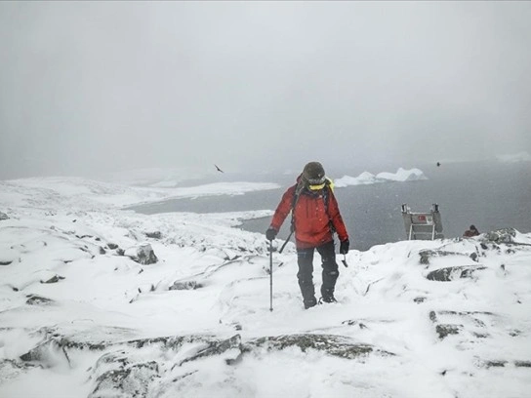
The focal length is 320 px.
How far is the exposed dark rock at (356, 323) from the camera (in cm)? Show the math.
Edge pixels: (342, 321), (367, 327)
Physical size ~ 33.8 cm
Apparent size = sqrt((367 - 342)**2 + (327 - 321)**2) = 26 px
Depth = focal length * physical size / apparent size = 320 * 33.8 / 26 = 416.0 cm
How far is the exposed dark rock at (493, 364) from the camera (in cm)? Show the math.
Edge pixels: (481, 364), (508, 362)
Physical size ~ 25.3 cm
Apparent size = sqrt((508 - 481)**2 + (364 - 362)**2) = 27 px
Depth = focal length * physical size / apparent size = 320 * 25.3 / 27 = 299.9 cm
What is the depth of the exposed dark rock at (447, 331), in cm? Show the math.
Edge pixels: (436, 333), (458, 325)
Physical size ~ 27.2 cm
Apparent size = sqrt((458 - 436)**2 + (333 - 325)**2) = 23 px
Depth = focal length * physical size / apparent size = 320 * 27.2 / 23 = 378.4 cm
